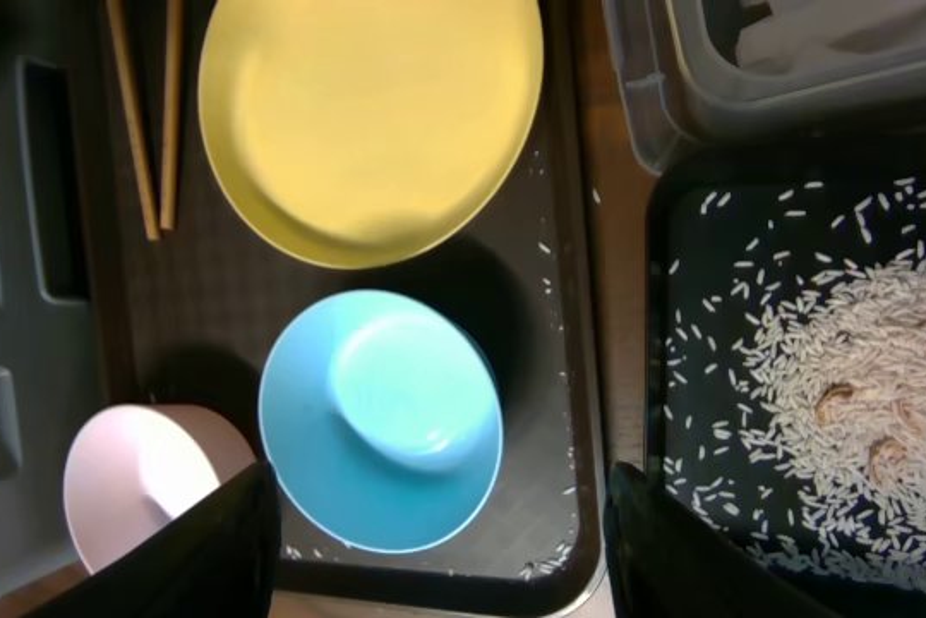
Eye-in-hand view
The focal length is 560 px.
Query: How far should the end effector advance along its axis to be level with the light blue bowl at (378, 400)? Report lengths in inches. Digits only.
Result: 7
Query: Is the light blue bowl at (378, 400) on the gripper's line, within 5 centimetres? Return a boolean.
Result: false
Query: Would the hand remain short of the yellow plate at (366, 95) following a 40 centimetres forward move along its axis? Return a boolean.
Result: false
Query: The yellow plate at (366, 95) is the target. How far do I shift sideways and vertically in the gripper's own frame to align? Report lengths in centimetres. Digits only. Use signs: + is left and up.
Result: (4, 5)
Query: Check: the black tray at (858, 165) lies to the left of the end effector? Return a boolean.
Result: false
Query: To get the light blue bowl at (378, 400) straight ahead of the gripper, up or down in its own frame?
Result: down
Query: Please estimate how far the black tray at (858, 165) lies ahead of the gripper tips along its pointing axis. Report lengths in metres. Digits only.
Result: 0.15
